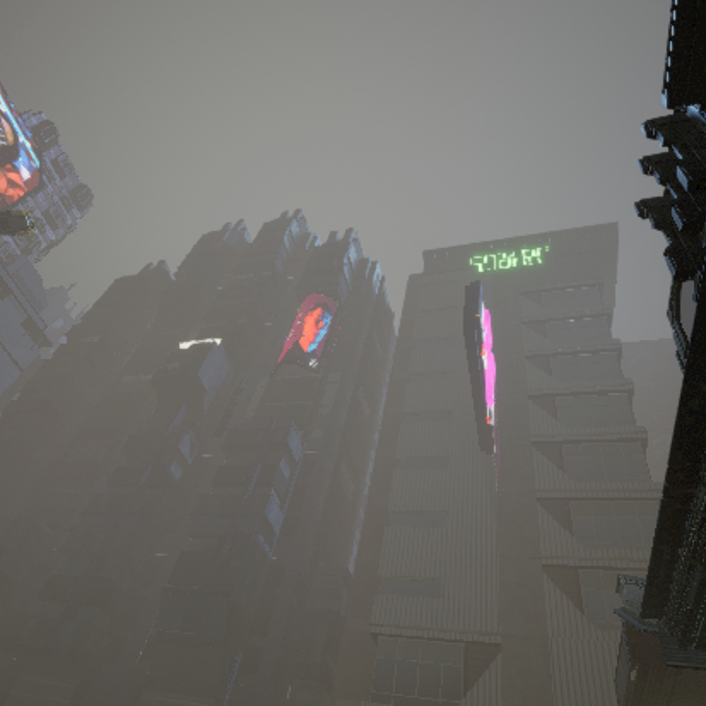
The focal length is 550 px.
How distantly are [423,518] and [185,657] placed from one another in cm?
2121

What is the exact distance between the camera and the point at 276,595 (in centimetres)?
4218

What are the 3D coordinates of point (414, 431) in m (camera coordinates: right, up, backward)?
(5.86, -7.82, -52.78)

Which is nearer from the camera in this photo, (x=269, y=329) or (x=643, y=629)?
(x=643, y=629)

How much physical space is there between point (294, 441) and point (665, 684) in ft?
118

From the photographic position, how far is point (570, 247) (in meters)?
71.9

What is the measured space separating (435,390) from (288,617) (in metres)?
26.5

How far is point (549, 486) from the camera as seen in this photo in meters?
44.4

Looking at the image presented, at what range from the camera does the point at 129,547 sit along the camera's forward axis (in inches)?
1779

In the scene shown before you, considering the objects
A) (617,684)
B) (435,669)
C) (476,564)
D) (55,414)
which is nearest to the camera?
(617,684)

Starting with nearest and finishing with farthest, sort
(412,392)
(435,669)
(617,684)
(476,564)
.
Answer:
(617,684) → (435,669) → (476,564) → (412,392)

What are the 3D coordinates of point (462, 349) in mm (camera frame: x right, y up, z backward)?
(11878, 84, -60906)

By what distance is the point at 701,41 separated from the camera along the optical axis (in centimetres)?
926

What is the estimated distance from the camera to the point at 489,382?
43.5 metres

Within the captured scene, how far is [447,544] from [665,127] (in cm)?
3738

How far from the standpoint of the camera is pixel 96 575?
4406cm

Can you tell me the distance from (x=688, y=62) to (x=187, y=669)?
43396 millimetres

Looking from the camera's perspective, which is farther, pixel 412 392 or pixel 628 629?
pixel 412 392

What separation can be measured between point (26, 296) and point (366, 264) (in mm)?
46228

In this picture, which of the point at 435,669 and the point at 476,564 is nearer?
the point at 435,669

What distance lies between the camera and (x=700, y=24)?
914 cm

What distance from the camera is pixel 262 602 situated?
4187cm

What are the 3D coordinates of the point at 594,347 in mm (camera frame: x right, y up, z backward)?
(23926, 219, -56129)
